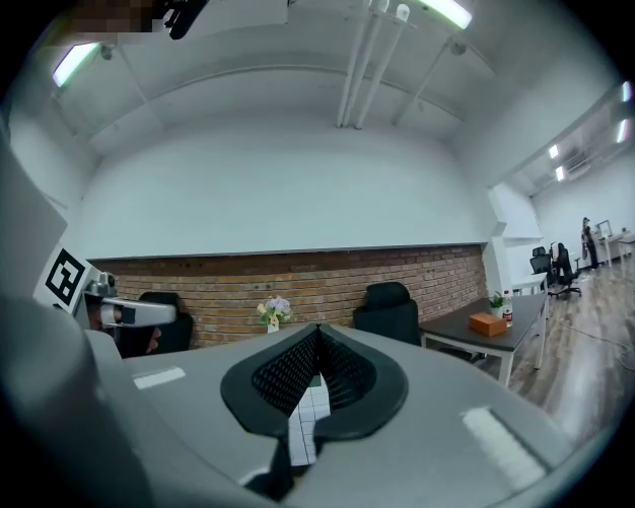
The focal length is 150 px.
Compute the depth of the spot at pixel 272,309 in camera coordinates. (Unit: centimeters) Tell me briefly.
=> The spot at pixel 272,309 sits 84.6cm from the camera.
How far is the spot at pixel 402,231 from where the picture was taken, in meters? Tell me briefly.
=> The spot at pixel 402,231 has a depth from the camera of 1.152m.
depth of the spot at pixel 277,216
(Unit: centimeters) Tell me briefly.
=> The z-distance from the camera to the spot at pixel 277,216 is 101.7cm.
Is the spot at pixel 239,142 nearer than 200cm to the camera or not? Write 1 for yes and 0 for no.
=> 1
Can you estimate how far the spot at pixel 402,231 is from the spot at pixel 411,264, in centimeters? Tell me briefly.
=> The spot at pixel 411,264 and the spot at pixel 402,231 sit about 32.6cm from each other.
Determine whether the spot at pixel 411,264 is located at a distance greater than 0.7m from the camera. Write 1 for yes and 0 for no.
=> 1
